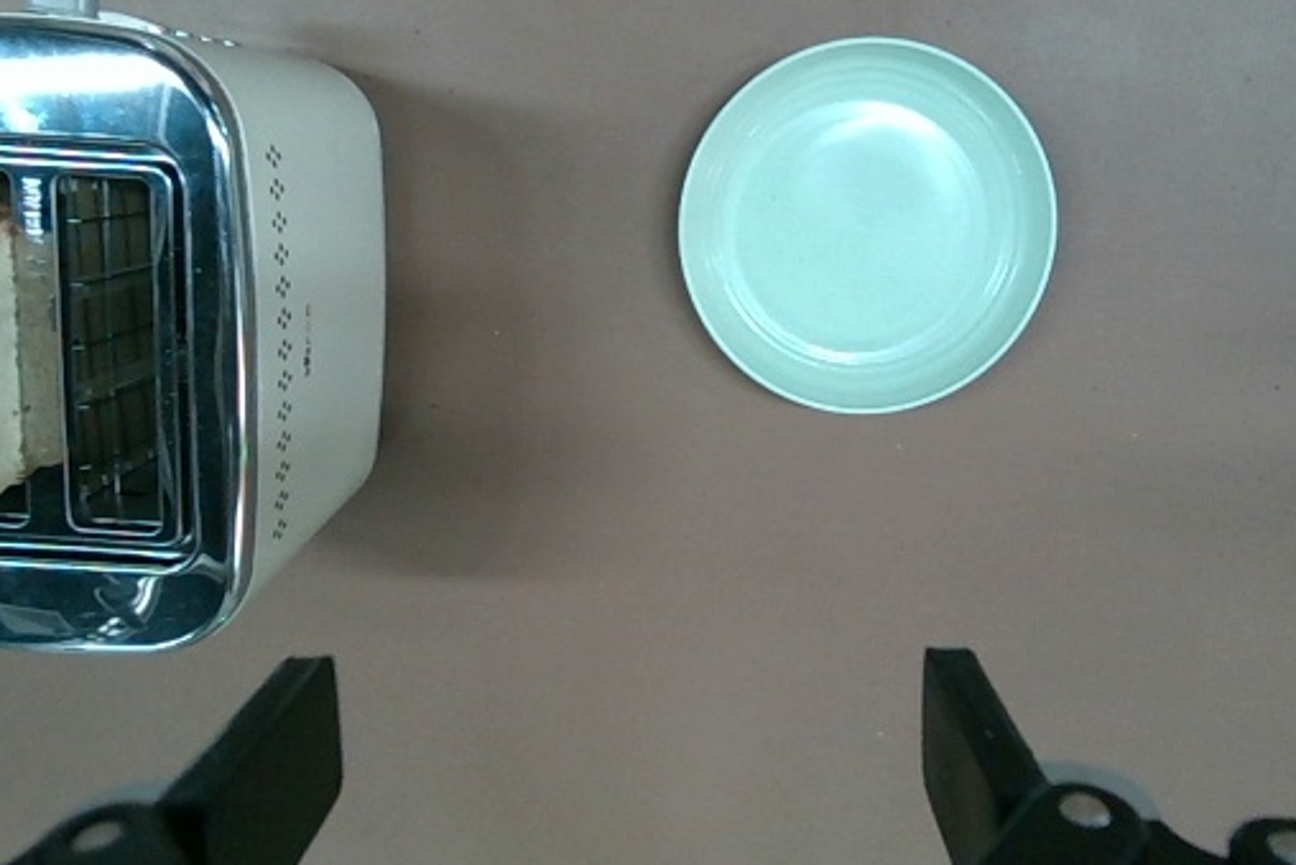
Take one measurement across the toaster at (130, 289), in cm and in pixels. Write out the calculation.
Physical size ≈ 24.9 cm
Opposite edges: (130, 19), (130, 649)
Size in pixels = 649 − 19 = 630 px
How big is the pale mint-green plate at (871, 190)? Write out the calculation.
Physical size ≈ 20.0 cm
Opposite edges: (679, 225), (1054, 225)
Size in pixels = 1054 − 679 = 375 px
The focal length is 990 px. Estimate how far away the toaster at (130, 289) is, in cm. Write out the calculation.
Distance from the camera = focal length × physical size ÷ size in pixels = 990 × 24.9 ÷ 630 = 39.1 cm
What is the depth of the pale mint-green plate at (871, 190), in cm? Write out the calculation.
Distance from the camera = focal length × physical size ÷ size in pixels = 990 × 20.0 ÷ 375 = 52.8 cm
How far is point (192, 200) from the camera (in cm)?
36.2
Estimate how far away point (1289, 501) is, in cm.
57.0
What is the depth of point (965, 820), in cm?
12.5
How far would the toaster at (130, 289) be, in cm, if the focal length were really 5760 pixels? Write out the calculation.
Distance from the camera = focal length × physical size ÷ size in pixels = 5760 × 24.9 ÷ 630 = 227.7 cm
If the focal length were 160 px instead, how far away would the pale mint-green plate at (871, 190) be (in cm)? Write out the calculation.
Distance from the camera = focal length × physical size ÷ size in pixels = 160 × 20.0 ÷ 375 = 8.5 cm
